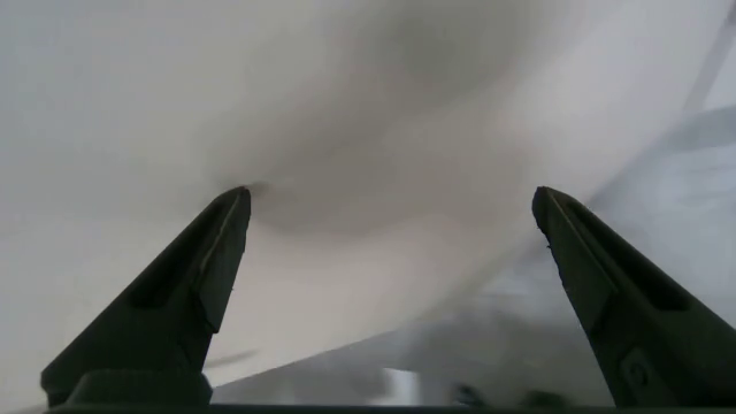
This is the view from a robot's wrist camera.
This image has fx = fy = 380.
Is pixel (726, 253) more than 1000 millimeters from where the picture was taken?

no

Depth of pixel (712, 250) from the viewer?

515 millimeters

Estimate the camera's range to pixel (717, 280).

511 millimeters

